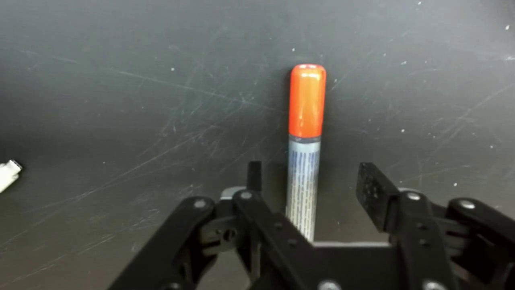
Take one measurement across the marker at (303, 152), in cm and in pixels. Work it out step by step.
Actual span: about 1.8 cm
Edge pixels: (288, 152), (320, 153)
Span in pixels = sqrt((320 - 288)^2 + (153 - 152)^2) = 32 px
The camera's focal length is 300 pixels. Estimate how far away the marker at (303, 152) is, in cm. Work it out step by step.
Depth = focal length * actual span / span in pixels = 300 * 1.8 / 32 = 16.9 cm
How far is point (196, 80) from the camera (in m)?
0.162
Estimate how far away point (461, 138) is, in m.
0.179
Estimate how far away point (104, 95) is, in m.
0.164
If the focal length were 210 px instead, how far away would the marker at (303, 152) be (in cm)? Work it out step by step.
Depth = focal length * actual span / span in pixels = 210 * 1.8 / 32 = 11.8 cm
